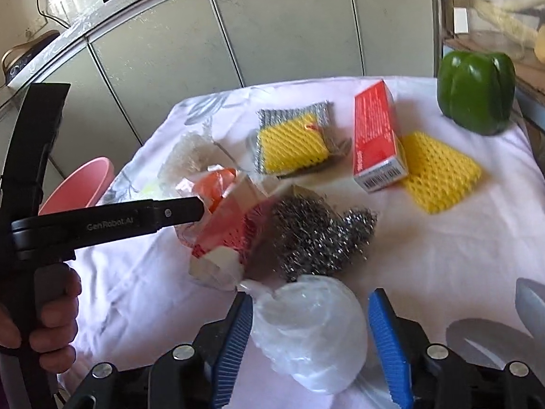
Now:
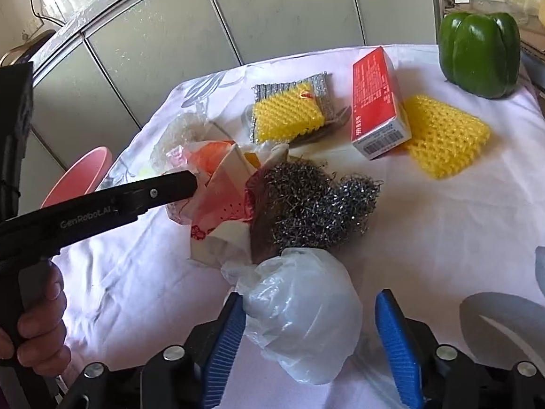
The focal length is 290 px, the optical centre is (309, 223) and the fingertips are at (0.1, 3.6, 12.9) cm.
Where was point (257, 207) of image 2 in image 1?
[259, 236]
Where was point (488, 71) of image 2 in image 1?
[483, 109]
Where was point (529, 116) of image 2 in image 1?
[518, 153]
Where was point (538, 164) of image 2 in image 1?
[523, 200]
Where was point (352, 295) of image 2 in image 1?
[356, 316]
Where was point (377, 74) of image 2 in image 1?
[379, 110]
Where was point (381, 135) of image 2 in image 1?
[380, 171]
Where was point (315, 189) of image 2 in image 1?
[318, 222]
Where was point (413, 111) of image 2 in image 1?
[410, 147]
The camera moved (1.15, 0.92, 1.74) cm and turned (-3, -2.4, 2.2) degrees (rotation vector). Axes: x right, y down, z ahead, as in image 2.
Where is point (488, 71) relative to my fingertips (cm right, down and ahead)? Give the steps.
Match in image 1: (483, 109)
Lens distortion: too large to triangulate
Depth by eye ≈ 19.8 cm
Right of the camera ≈ 16.2 cm
Down from the camera ≈ -13.7 cm
Offset = (right, down, depth) - fingertips = (16.2, -13.7, 19.8) - (0.1, 3.6, 12.9) = (16.1, -17.3, 6.9) cm
If I closed now, would that point be between the fingertips? no
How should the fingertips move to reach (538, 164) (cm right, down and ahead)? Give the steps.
Match in image 1: (523, 200)
Lens distortion: too large to triangulate
Depth by eye ≈ 16.2 cm
Right of the camera ≈ 17.0 cm
Down from the camera ≈ -4.4 cm
Offset = (right, down, depth) - fingertips = (17.0, -4.4, 16.2) - (0.1, 3.6, 12.9) = (16.9, -8.0, 3.3) cm
If I closed now, would that point be between the fingertips? no
